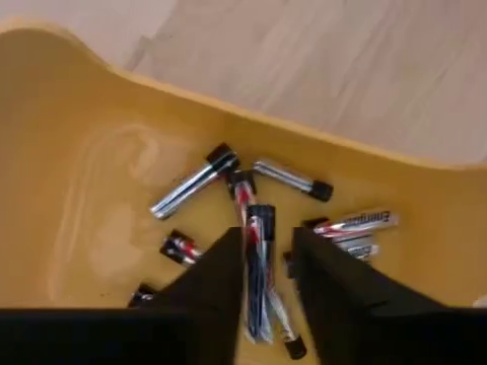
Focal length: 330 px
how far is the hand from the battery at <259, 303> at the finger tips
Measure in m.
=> 0.019
